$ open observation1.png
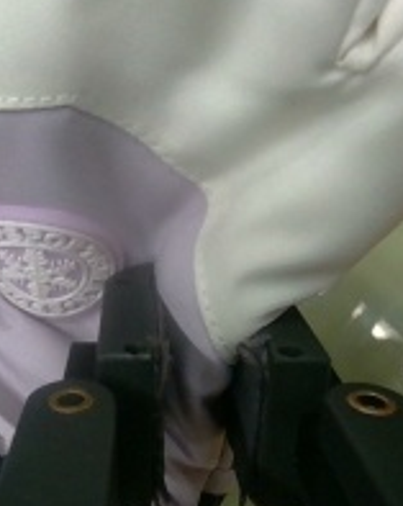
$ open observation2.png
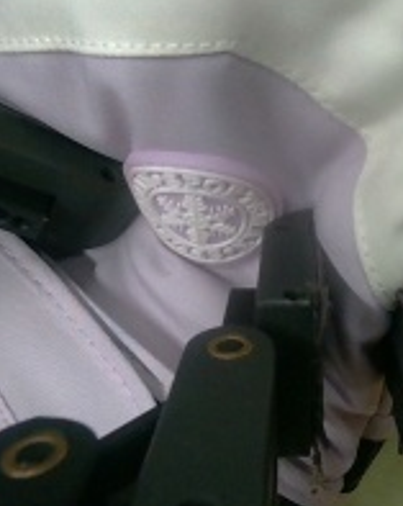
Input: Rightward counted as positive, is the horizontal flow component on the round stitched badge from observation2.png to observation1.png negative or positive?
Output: Negative
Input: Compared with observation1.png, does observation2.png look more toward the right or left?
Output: Left
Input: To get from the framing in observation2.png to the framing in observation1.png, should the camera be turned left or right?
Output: Right
